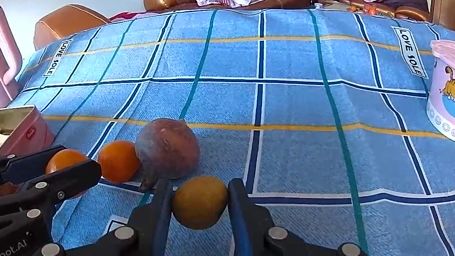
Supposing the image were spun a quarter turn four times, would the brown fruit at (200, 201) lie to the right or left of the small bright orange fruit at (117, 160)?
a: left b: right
b
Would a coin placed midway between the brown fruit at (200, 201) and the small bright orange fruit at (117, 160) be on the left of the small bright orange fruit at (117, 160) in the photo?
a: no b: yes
a
